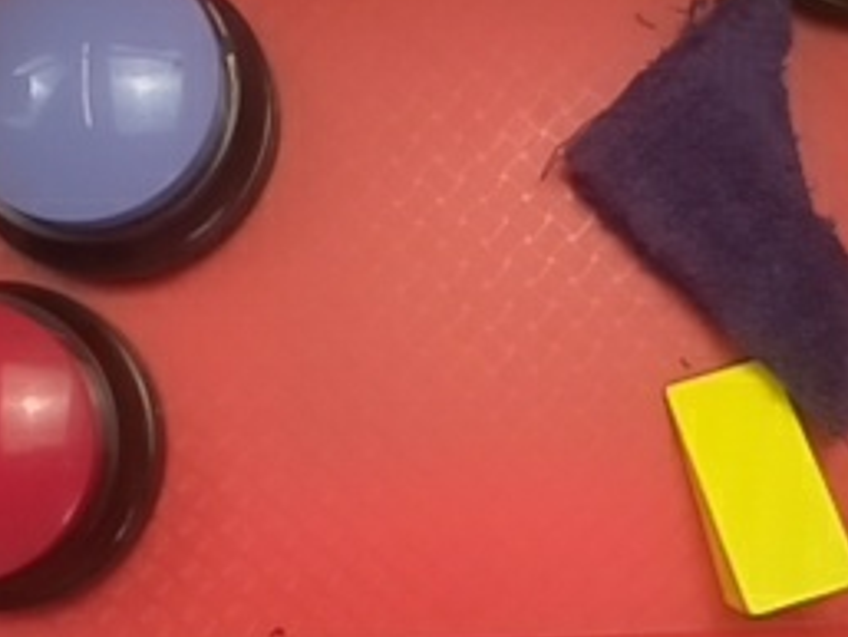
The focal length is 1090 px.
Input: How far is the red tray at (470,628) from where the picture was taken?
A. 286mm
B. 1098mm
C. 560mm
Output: A. 286mm
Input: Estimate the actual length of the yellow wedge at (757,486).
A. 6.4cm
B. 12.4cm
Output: A. 6.4cm
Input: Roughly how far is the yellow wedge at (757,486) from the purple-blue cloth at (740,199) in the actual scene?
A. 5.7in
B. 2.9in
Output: B. 2.9in
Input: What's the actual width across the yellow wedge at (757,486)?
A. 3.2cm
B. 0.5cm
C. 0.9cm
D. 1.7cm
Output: A. 3.2cm
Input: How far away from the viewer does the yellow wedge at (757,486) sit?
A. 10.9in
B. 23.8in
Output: A. 10.9in
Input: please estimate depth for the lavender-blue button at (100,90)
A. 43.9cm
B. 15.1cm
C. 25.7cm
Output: C. 25.7cm
